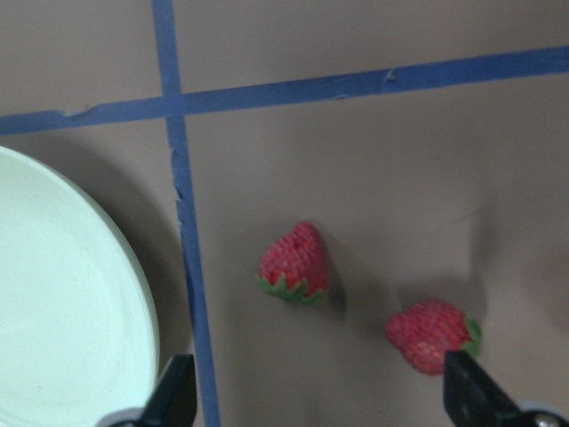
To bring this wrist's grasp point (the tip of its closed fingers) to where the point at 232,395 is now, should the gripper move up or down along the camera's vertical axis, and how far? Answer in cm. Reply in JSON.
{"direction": "down", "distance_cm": 4.2}

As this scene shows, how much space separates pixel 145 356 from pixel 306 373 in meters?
0.086

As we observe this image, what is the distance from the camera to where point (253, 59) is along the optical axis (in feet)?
0.599

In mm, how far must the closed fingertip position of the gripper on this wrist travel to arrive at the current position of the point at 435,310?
55

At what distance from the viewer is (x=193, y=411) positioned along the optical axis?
14.3 cm

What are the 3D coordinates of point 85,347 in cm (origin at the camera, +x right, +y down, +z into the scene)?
(-11.3, 7.5, 23.4)

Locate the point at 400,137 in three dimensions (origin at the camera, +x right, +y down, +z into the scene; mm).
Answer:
(49, -33, 177)

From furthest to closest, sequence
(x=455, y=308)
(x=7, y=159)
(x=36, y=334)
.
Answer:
(x=36, y=334) > (x=7, y=159) > (x=455, y=308)

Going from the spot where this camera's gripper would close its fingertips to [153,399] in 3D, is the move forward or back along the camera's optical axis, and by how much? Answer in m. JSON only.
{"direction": "back", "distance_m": 0.045}

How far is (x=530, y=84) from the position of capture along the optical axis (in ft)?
0.532

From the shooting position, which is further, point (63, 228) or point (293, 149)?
point (63, 228)

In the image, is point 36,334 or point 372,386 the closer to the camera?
point 372,386

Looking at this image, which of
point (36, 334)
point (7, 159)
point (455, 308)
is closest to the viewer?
point (455, 308)

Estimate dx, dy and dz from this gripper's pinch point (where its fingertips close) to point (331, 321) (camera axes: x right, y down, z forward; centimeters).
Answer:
(1.0, -0.5, 4.4)

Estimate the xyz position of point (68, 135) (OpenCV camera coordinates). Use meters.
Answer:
(-0.111, -0.040, 0.211)

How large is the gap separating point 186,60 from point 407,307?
0.505 feet

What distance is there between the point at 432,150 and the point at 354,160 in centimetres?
3.3

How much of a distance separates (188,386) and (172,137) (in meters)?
0.115

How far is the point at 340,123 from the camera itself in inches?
7.13

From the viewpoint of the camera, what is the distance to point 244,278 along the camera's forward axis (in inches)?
8.21

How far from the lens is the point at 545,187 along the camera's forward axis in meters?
0.169

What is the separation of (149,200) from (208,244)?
0.122ft

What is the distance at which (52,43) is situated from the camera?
20.1 centimetres

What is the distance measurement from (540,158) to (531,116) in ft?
0.057

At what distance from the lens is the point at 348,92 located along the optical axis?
0.177 meters

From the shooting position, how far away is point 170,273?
8.50 inches

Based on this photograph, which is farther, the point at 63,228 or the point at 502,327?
the point at 63,228
